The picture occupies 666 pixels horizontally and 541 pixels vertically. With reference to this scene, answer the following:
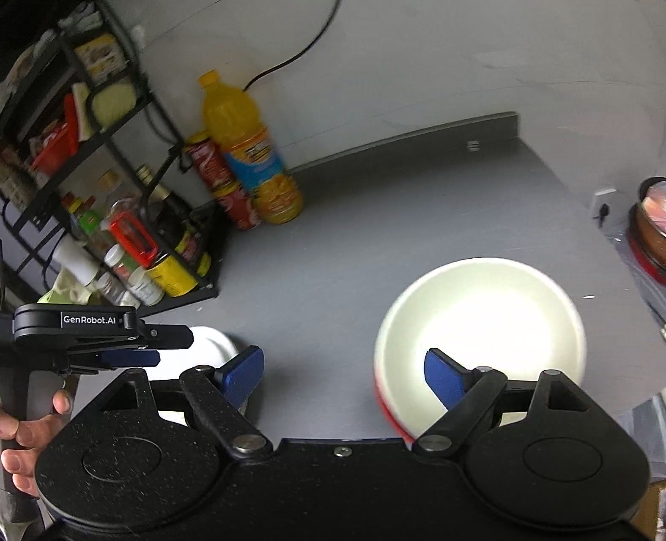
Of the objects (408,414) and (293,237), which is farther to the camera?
(293,237)

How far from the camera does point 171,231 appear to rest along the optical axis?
41.5cm

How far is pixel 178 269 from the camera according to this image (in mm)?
432

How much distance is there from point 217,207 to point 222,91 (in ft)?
0.731

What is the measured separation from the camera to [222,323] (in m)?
0.431

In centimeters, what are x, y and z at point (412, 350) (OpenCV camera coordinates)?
(6.2, 6.3, 23.4)

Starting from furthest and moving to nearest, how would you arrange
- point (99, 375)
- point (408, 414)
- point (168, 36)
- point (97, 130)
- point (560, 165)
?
1. point (560, 165)
2. point (99, 375)
3. point (168, 36)
4. point (97, 130)
5. point (408, 414)

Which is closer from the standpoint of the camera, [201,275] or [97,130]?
[97,130]

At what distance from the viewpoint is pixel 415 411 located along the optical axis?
0.678 feet

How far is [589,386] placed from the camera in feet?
0.686

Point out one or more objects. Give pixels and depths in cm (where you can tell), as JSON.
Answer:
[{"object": "cream bowl", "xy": [483, 327], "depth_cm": 23.5}, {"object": "plate", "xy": [212, 342], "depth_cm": 37.2}, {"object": "pot", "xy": [652, 234]}, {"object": "orange juice bottle", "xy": [250, 158], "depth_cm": 42.2}, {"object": "red bowl", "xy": [387, 413]}]

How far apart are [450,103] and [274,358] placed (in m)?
0.477

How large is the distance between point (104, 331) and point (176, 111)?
437 mm

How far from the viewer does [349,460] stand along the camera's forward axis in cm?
5.1

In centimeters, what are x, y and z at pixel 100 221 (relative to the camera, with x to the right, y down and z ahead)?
(-41.1, -8.8, 43.3)

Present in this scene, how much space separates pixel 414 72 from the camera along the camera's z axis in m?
0.406

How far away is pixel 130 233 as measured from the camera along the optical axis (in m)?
0.379

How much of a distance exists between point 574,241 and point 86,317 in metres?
0.479
